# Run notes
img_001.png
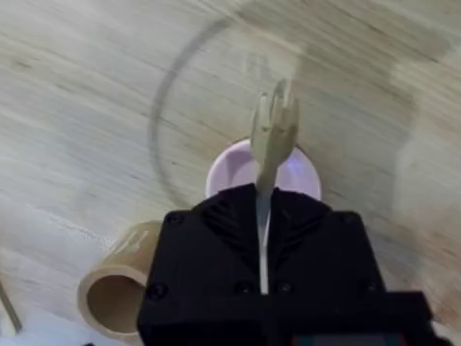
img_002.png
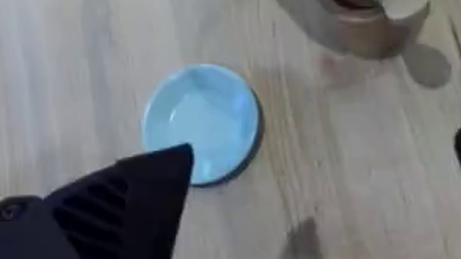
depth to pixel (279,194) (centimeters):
36.5
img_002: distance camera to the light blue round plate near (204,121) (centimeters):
38.7
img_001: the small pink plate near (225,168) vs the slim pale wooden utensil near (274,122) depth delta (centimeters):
5.6
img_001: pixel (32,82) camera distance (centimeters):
25.4
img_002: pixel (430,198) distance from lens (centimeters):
33.4
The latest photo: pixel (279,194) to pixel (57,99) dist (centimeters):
17.7
